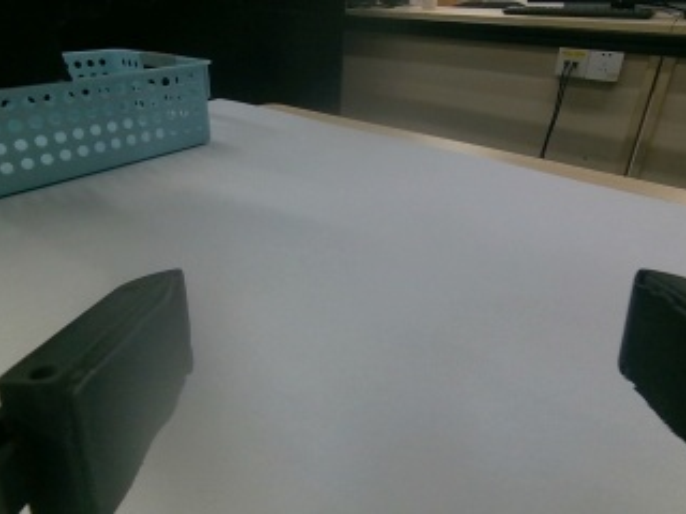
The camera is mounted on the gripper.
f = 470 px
So how far away from us is the basket at pixel (46, 118) in this picture? Measure in inches. Leave out the unit. -> 15.2
What's the z-distance of the point at (251, 457) from the camera? Measure in inches. Leave out the unit. -> 7.0
How much distance separates the camera from the point at (254, 95)? Measure in inches. Leave out the unit. -> 45.5
Any idea how far the point at (251, 457) is from the basket at pixel (46, 118)? Measure in inches. Leave out the unit. -> 13.8
So how far away from us is the point at (63, 245) in this picture? Measure in inches. Leave out the unit. -> 12.6
Please compare the point at (639, 99) and the point at (562, 356) and say which is nearer to the camera. -> point at (562, 356)
